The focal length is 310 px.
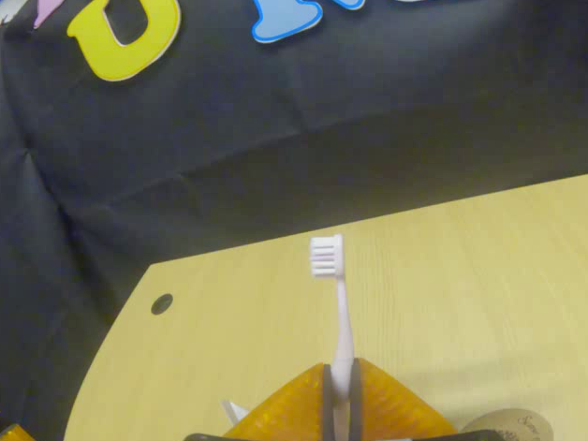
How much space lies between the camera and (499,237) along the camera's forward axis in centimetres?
34.8

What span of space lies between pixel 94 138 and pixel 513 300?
82.4cm

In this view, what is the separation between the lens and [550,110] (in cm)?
32.9

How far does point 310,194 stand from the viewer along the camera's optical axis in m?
0.546

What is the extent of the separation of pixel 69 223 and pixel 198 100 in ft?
2.210

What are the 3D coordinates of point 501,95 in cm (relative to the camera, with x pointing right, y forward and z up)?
(29.0, 34.4, 22.3)

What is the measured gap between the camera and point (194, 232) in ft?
2.244

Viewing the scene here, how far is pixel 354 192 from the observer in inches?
20.51

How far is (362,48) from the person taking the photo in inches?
14.33

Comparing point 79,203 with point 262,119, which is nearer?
point 262,119

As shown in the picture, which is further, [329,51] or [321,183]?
[321,183]

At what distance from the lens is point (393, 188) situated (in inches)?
19.57

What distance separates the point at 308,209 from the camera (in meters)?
0.567

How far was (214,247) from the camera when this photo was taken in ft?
2.298

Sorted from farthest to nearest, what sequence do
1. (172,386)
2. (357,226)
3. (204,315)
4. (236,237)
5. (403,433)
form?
(236,237) > (357,226) > (204,315) > (172,386) > (403,433)

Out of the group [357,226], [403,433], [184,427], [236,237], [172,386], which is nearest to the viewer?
[403,433]

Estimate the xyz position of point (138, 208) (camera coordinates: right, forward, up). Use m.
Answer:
(-0.376, 0.679, 0.044)

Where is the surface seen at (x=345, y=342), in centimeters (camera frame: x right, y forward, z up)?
(2.5, 14.0, -6.8)

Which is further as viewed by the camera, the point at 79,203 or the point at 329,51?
the point at 79,203

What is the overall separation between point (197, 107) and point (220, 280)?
352 millimetres

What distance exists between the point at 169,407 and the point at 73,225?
2.516ft

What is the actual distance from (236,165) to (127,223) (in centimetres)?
39.0

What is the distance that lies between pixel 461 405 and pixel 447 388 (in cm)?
2.5
